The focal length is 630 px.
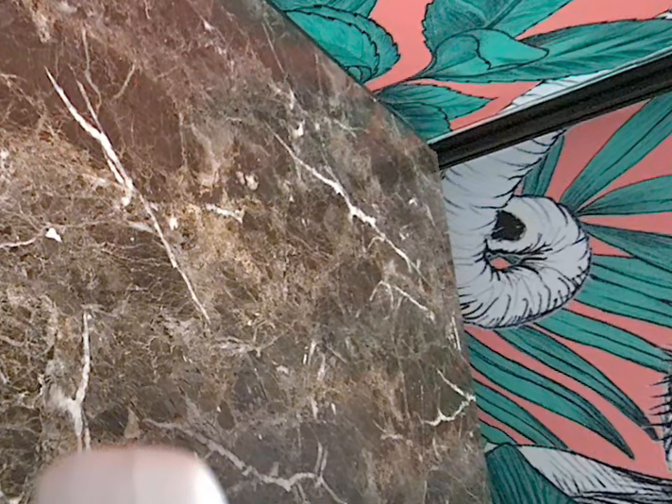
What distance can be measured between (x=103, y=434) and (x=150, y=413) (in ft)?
0.13

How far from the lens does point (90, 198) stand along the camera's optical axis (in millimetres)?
325

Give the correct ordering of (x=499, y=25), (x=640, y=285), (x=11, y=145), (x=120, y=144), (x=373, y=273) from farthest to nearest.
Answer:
(x=640, y=285)
(x=499, y=25)
(x=373, y=273)
(x=120, y=144)
(x=11, y=145)

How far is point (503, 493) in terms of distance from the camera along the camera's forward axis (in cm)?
87.5

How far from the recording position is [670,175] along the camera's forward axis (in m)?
0.90

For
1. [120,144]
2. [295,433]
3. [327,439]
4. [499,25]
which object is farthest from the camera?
[499,25]

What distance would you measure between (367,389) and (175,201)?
26.6 cm

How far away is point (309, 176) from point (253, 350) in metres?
0.19

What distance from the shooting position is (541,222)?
936mm

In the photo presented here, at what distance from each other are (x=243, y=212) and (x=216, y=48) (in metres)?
0.12

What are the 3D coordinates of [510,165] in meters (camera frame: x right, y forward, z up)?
(0.203, 0.969, 0.099)

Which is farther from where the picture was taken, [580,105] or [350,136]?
[580,105]

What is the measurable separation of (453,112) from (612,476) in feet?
1.44

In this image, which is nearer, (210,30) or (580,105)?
(210,30)

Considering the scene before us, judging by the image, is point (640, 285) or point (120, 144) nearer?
point (120, 144)

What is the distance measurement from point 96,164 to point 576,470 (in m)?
0.71

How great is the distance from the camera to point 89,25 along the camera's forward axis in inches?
14.04

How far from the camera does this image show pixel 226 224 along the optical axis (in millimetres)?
442

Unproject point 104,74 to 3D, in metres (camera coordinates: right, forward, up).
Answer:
(-0.133, 0.360, 0.099)

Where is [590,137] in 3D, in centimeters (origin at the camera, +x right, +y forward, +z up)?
(28.0, 93.9, 12.3)

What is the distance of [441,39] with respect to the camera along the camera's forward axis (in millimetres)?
775

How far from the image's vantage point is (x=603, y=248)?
902 mm

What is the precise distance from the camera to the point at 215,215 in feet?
1.42
